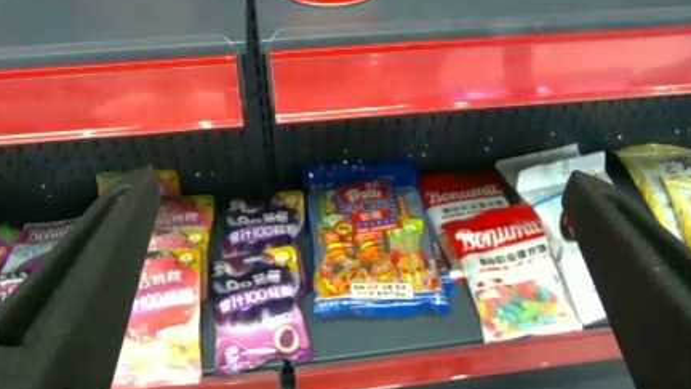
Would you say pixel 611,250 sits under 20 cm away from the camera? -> yep
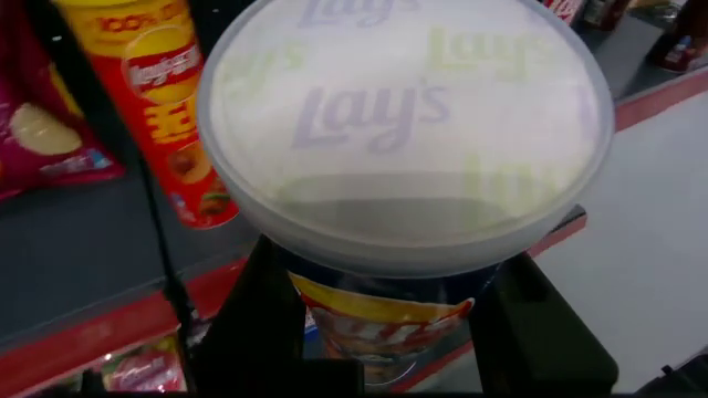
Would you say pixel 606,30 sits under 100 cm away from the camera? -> yep
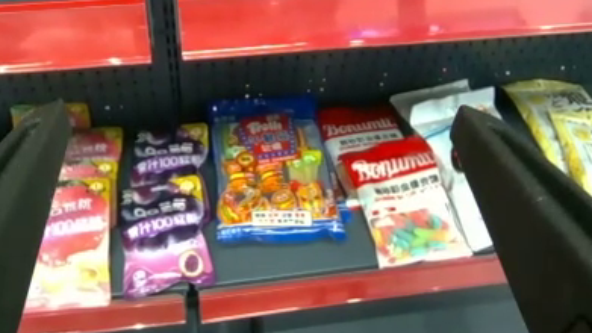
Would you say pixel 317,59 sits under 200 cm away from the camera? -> yep
